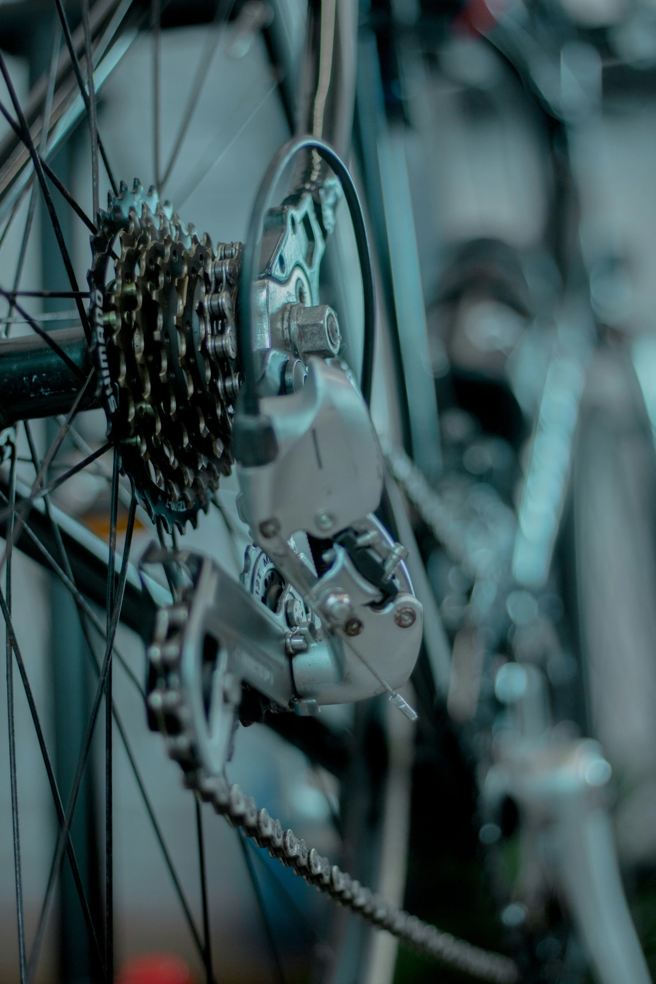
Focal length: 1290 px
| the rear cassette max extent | 10 centimetres |
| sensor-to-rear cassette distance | 38 centimetres |
